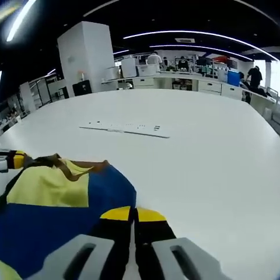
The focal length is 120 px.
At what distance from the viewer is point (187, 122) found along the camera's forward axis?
336 millimetres

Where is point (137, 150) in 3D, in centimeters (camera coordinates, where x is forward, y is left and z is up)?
(25.1, 0.5, -2.1)

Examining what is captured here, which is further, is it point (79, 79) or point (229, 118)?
point (79, 79)

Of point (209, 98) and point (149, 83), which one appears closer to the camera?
point (209, 98)

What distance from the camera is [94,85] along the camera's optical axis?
2.397 m

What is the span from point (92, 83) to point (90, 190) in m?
2.723

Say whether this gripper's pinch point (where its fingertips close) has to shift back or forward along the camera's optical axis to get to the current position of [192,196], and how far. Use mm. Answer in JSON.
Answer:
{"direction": "forward", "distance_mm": 25}

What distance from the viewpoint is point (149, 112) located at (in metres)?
0.425

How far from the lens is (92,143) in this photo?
293 millimetres

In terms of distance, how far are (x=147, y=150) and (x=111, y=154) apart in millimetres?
73

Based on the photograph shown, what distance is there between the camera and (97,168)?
6.87 inches

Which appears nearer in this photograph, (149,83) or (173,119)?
(173,119)

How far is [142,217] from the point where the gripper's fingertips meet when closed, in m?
0.039

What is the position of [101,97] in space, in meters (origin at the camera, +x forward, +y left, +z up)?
(0.774, 0.253, 0.291)

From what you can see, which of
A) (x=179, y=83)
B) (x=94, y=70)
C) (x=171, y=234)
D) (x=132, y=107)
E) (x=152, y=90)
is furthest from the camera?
(x=179, y=83)

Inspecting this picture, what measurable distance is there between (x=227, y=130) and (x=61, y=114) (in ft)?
2.606

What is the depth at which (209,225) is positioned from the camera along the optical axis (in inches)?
4.23

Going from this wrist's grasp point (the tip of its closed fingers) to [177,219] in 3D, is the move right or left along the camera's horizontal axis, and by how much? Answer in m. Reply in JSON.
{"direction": "right", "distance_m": 0.047}

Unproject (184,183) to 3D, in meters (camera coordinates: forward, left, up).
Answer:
(0.170, -0.069, -0.064)

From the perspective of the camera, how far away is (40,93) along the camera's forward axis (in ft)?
13.412

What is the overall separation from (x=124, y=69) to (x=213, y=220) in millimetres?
2472

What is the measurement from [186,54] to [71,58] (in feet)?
17.621

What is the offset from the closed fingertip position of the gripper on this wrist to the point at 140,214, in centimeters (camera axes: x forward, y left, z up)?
(-3.4, 0.0, 0.3)

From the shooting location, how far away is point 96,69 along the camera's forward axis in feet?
7.606

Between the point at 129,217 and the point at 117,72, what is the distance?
2681mm

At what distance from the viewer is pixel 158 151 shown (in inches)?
9.42

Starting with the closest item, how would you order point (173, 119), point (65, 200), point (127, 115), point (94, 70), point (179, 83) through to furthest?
point (65, 200)
point (173, 119)
point (127, 115)
point (94, 70)
point (179, 83)
